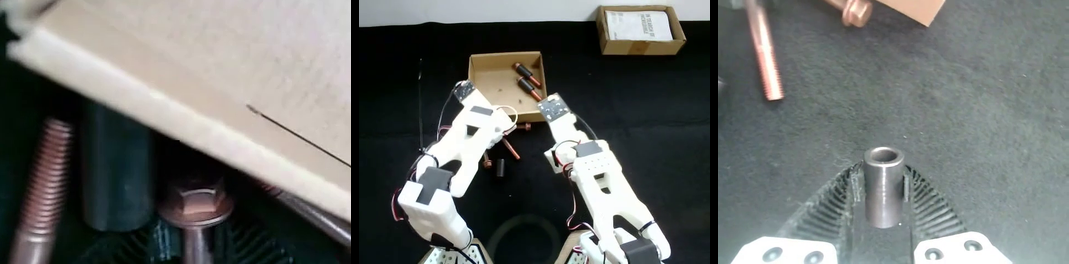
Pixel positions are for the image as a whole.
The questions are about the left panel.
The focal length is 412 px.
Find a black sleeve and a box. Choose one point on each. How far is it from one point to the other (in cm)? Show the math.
Black sleeve: pixel (117, 173), depth: about 9.4 cm
Box: pixel (310, 37), depth: about 10.6 cm
Difference across the image: about 5.7 cm
Depth difference = 10.6 - 9.4 = 1.2 cm
Distance = sqrt(difference across the image^2 + depth difference^2) = sqrt(5.7^2 + 1.2^2) = 5.8 cm
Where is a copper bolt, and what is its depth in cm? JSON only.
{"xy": [194, 204], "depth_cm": 10.1}
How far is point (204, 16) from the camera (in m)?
0.098
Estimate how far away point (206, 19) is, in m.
0.099
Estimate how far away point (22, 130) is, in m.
0.100
